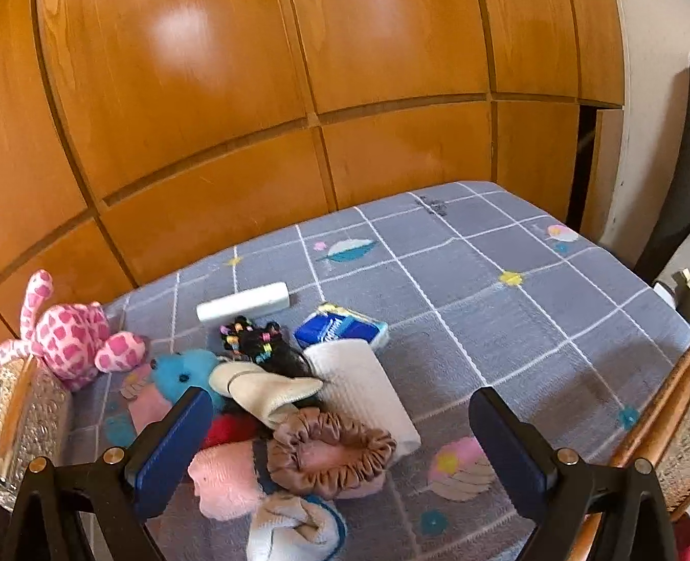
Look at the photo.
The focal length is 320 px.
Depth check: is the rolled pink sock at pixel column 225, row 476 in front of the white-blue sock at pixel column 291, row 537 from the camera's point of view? No
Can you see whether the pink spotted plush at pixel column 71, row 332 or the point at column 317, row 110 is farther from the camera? The point at column 317, row 110
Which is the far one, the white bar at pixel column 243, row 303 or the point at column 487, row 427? The white bar at pixel column 243, row 303
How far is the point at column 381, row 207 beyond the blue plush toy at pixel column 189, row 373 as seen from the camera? Approx. 27.6 cm
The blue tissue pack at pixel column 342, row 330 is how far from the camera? Approx. 28.2 cm
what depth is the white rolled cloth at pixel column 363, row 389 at Approx. 21.1 cm
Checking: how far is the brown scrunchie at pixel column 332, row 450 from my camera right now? Approx. 16.6 cm
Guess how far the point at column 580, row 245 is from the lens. Approx. 35.8 cm
